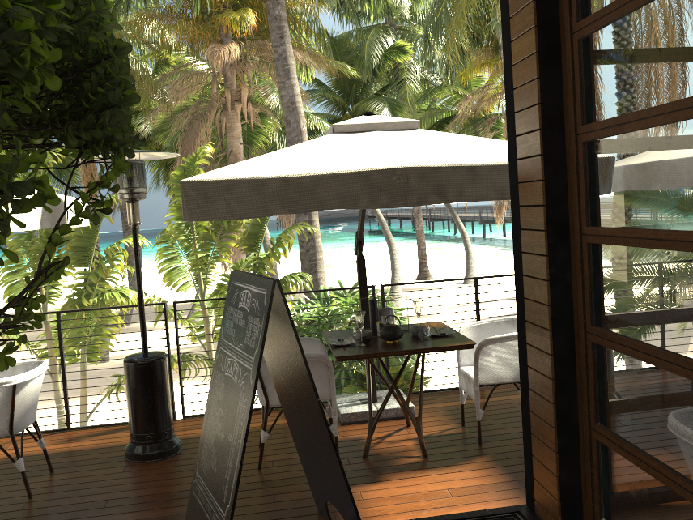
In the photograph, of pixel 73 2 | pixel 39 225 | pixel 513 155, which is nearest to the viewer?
pixel 73 2

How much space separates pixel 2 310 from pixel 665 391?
2.36 metres

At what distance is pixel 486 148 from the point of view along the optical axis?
422cm

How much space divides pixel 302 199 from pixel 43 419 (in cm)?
1195

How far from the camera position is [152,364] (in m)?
5.08

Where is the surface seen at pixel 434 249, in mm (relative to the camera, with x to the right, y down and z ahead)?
(7435, -856, 60477)

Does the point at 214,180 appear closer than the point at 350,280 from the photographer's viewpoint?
Yes

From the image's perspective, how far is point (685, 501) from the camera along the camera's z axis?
2.59 metres

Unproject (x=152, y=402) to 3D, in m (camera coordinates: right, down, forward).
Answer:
(-1.36, 1.00, 5.09)

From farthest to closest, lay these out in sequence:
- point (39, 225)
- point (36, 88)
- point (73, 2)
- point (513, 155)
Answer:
point (39, 225) → point (513, 155) → point (73, 2) → point (36, 88)

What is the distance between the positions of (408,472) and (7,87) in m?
4.17

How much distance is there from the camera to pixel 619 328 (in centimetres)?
298

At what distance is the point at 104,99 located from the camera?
1122mm

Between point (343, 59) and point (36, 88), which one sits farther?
point (343, 59)

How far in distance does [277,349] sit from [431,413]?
2.54 m

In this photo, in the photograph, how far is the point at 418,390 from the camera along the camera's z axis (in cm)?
991

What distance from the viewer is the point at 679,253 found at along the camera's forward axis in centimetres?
250

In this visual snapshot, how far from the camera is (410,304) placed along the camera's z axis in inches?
1053

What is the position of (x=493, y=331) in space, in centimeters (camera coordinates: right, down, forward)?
(110, 54, 537)

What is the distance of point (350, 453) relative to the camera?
4939 mm

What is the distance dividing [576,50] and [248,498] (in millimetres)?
3057

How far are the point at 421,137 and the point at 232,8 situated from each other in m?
15.4

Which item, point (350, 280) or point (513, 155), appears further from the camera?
point (350, 280)
